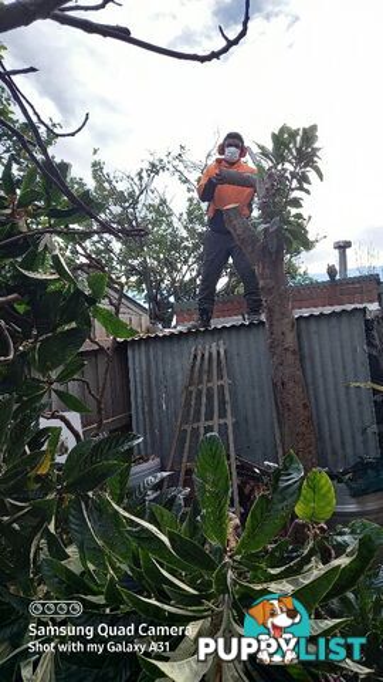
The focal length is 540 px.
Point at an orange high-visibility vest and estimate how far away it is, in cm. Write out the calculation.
Pixel: (229, 189)
Opposite edges: (212, 164), (247, 216)
Size in pixels = √((247 - 212)² + (216 - 164)²) = 63 px
Actual size ≈ 57.2 cm
Depth = focal length × actual size / size in pixels = 540 × 57.2 / 63 = 490.3 cm
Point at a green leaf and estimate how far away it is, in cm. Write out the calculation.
Pixel: (213, 488)
Opposite edges: (209, 434), (216, 542)
Size in pixels = √((216 - 209)² + (542 - 434)²) = 108 px
Actual size ≈ 27.6 cm
Depth = focal length × actual size / size in pixels = 540 × 27.6 / 108 = 138.0 cm
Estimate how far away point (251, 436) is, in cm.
468.4
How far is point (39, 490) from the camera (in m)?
1.519
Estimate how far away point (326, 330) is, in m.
4.526
